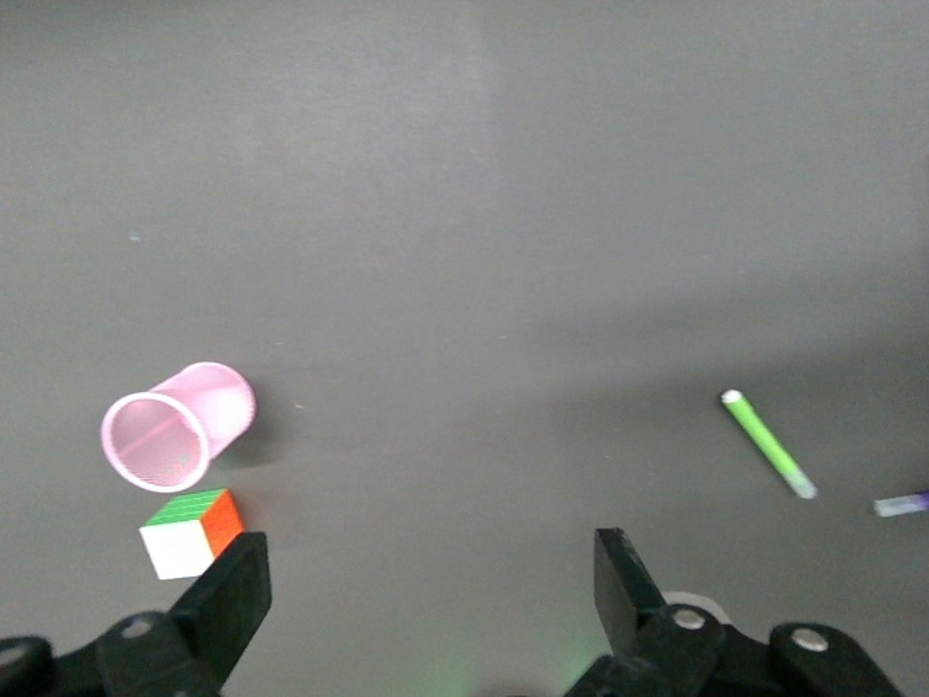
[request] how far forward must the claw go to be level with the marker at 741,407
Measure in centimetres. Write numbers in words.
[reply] thirty-four centimetres
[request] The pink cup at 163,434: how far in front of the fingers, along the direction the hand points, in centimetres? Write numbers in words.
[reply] thirty-five centimetres
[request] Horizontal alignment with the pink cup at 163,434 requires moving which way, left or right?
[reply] left
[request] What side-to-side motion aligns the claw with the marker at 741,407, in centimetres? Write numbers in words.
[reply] right twenty-five centimetres
